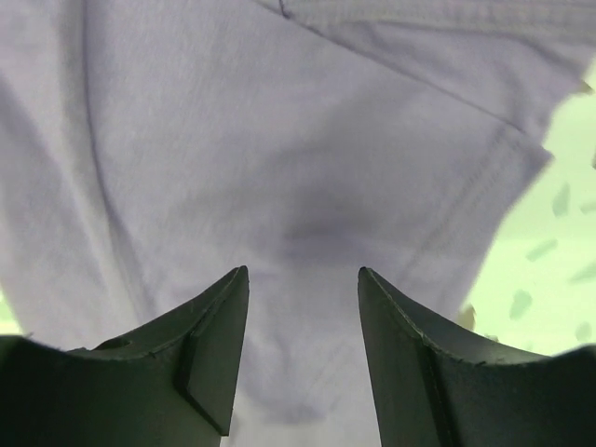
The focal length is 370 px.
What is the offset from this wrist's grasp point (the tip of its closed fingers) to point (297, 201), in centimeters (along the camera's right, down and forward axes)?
(-0.2, -3.1, 2.0)

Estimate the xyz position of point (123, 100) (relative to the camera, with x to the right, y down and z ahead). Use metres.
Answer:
(-0.078, -0.056, 0.156)

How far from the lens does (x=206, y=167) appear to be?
0.17m

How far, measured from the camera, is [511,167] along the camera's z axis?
0.15m

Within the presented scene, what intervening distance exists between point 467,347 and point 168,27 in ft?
0.50

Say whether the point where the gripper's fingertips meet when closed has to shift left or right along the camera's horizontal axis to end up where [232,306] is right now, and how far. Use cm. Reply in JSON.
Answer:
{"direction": "left", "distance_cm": 2.1}

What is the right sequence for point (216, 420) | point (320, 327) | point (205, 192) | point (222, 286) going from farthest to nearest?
point (320, 327) > point (205, 192) > point (222, 286) > point (216, 420)

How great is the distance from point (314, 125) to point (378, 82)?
0.03 metres

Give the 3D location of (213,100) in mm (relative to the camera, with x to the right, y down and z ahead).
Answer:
(-38, -54, 153)

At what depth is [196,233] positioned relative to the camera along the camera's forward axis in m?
0.18

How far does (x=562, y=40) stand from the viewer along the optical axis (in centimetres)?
13.3

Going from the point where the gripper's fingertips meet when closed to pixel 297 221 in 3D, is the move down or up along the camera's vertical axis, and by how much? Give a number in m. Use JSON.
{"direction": "up", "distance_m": 0.022}

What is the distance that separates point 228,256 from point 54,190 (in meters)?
0.09

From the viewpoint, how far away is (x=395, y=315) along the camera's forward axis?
0.09m

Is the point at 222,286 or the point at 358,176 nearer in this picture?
the point at 222,286

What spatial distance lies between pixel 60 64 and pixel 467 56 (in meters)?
0.17

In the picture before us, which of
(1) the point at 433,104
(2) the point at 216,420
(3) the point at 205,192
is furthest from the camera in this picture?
(3) the point at 205,192

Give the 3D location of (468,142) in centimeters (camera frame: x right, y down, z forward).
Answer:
(6.8, -3.6, 15.1)

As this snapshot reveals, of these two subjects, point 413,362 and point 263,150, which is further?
point 263,150

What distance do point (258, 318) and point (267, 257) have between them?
3.9 cm

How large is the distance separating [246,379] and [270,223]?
0.11m

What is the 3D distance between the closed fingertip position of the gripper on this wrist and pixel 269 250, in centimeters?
3.7

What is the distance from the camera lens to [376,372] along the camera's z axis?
4.32 inches

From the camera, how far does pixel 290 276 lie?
18.6 cm

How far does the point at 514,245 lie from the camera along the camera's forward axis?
0.553ft

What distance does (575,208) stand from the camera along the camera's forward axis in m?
0.16
